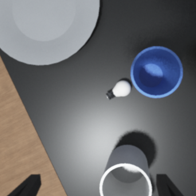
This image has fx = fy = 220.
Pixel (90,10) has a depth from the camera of 38.1 centimeters.
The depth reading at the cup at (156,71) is 37.9 centimeters.
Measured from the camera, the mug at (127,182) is 39.8 centimeters away.
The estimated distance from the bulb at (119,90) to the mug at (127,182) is 16.7 centimeters.
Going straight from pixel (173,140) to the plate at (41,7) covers 33.3 centimeters.
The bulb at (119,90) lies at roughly 37.0 centimeters from the camera.
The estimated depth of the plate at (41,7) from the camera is 40.6 centimeters.
